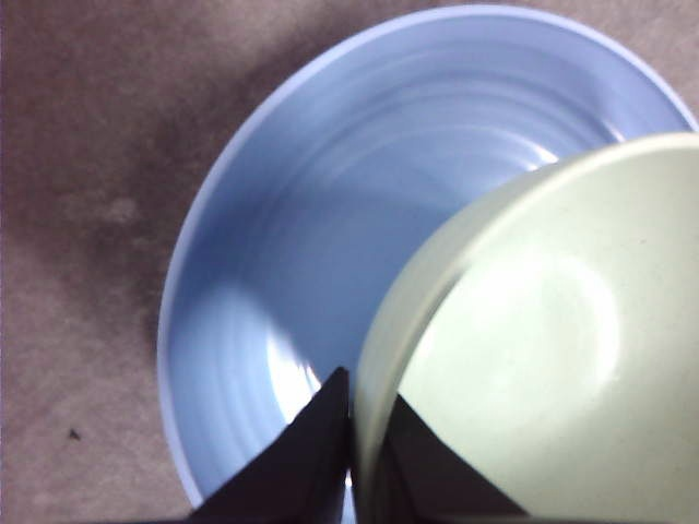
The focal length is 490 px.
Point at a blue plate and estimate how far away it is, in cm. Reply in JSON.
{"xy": [438, 104], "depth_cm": 16.0}
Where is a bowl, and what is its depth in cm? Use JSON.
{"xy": [542, 352], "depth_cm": 16.5}
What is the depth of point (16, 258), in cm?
14.3
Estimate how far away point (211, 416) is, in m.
0.147
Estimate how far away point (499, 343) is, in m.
0.160
